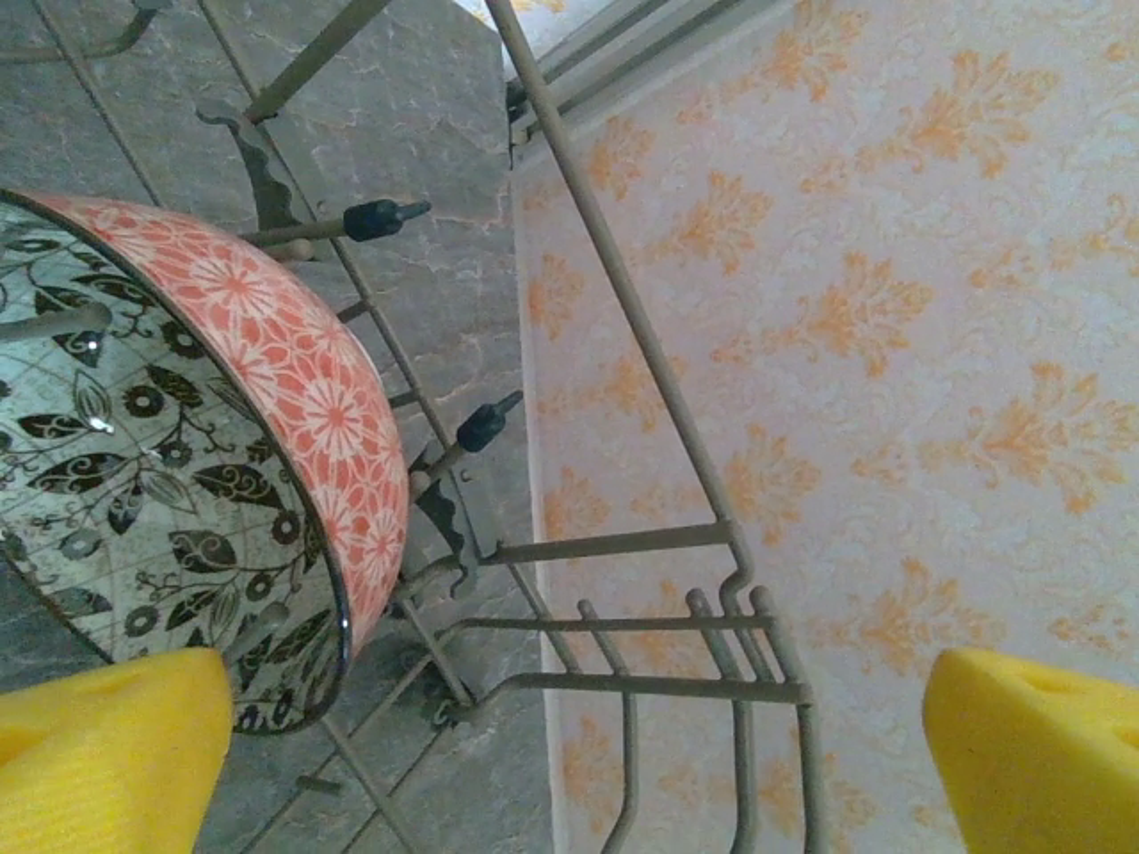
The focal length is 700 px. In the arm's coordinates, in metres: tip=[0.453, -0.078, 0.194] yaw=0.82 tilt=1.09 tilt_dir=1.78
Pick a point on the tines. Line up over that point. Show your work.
Tines: pixel (481, 427)
Where the gripper would land: (322, 681)
Offset right in the image ~ 0.035 m
Offset up in the image ~ 0.062 m
Image right, in the arm's axes = (cos(yaw), sin(yaw)) = (cos(0.82), sin(0.82)) = (0.682, 0.731)
Image up, in the arm's axes = (-sin(yaw), cos(yaw)) = (-0.731, 0.682)
Move = offset right * image right + offset up * image up = 0.035 * (0.682, 0.731) + 0.062 * (-0.731, 0.682) = (-0.021, 0.068) m
Goal = tip + move = (0.453, -0.078) + (-0.021, 0.068) = (0.432, -0.010) m
Distance to move = sqrt((-0.021)**2 + 0.068**2) = 0.071 m
Lined up already (within 0.02 m)? 0.071 >= 0.02, so no
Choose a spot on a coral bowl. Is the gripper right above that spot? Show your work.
Coral bowl: pixel (303, 392)
Where the gripper would land: (322, 681)
Offset right in the image ~ -0.028 m
Offset up in the image ~ 0.042 m
Image right, in the arm's axes = (cos(yaw), sin(yaw)) = (cos(0.82), sin(0.82)) = (0.682, 0.731)
Image up, in the arm's axes = (-sin(yaw), cos(yaw)) = (-0.731, 0.682)
Move = offset right * image right + offset up * image up = -0.028 * (0.682, 0.731) + 0.042 * (-0.731, 0.682) = (-0.050, 0.008) m
Goal = tip + move = (0.453, -0.078) + (-0.050, 0.008) = (0.403, -0.070) m
Distance to move = sqrt((-0.050)**2 + 0.008**2) = 0.051 m
Lined up (within 0.02 m)? 0.051 >= 0.02, so no
